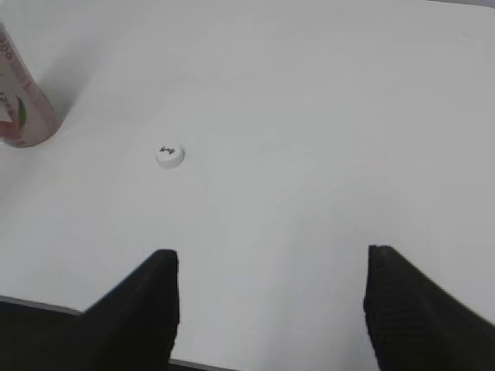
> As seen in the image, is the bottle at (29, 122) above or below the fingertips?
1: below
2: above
2
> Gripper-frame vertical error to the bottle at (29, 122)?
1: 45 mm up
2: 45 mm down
2
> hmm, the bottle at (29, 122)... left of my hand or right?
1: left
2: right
1
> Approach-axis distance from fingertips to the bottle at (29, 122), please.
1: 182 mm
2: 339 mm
2
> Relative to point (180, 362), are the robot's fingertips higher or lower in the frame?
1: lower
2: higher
2
